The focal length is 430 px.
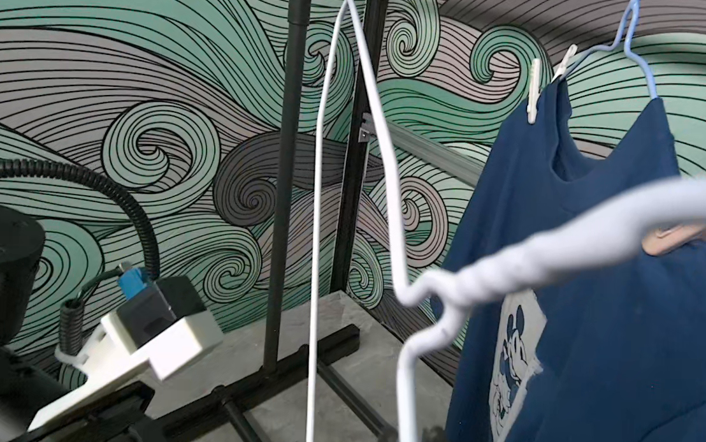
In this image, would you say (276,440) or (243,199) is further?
(243,199)

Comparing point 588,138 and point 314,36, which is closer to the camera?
point 588,138

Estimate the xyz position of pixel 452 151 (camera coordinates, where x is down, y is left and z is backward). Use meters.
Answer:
(-0.114, -0.177, -0.726)

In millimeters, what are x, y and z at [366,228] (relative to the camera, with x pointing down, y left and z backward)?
(13, -38, -972)

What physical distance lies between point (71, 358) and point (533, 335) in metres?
0.323

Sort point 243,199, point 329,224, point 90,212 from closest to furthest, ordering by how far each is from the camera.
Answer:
point 90,212 → point 243,199 → point 329,224

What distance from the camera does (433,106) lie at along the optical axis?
761 millimetres

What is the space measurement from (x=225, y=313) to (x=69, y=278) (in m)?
0.282

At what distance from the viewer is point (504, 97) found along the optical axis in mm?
649

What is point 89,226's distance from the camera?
2.228ft

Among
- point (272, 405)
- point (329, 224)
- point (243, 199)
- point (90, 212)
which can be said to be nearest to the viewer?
point (90, 212)

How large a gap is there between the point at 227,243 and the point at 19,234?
1.853 feet

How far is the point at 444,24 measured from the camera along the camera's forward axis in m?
0.709

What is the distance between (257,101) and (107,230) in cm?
29.4

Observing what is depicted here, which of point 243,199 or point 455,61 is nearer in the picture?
point 455,61

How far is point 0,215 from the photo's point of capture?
0.919ft

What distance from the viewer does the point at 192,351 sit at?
10.06 inches

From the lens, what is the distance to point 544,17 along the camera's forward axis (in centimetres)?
57.8

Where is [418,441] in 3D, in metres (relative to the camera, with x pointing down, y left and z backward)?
(0.041, -0.014, -0.088)

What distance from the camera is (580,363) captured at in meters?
0.220

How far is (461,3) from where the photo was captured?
0.677m

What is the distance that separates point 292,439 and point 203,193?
0.398m

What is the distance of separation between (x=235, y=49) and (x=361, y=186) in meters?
0.381
